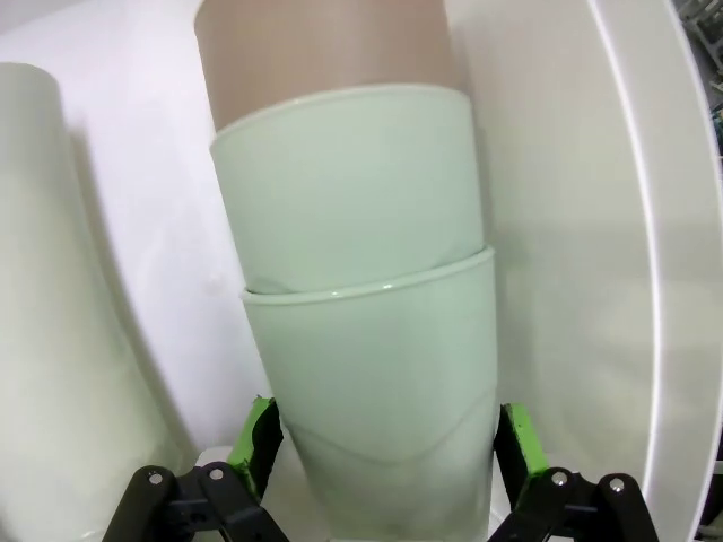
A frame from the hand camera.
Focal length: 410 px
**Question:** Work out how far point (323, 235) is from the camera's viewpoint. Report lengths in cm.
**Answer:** 9.0

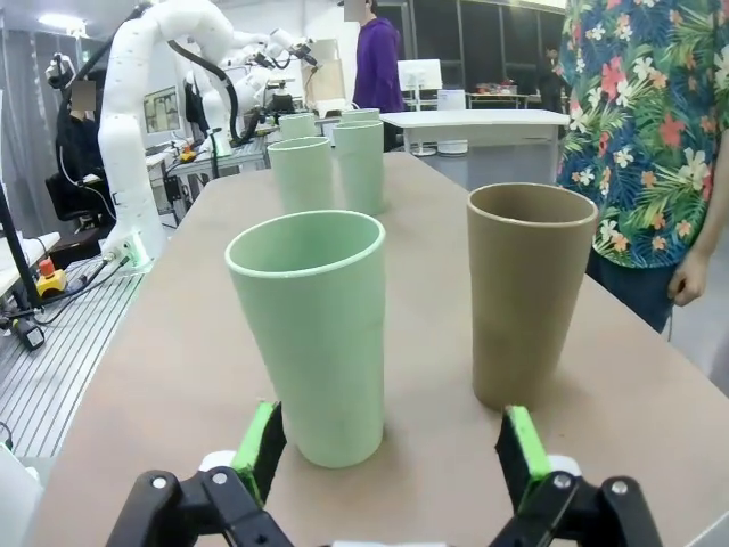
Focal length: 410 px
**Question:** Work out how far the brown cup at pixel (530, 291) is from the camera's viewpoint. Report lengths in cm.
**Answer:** 23.6

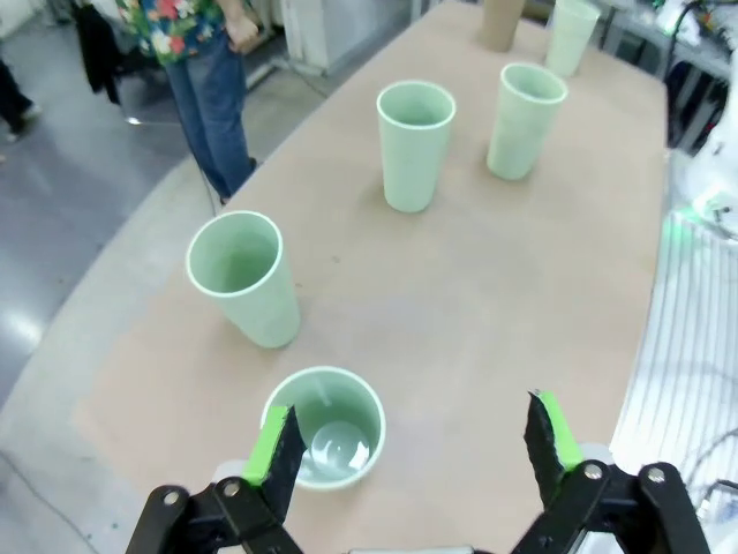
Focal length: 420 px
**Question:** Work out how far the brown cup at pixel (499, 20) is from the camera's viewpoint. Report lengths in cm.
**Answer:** 70.1

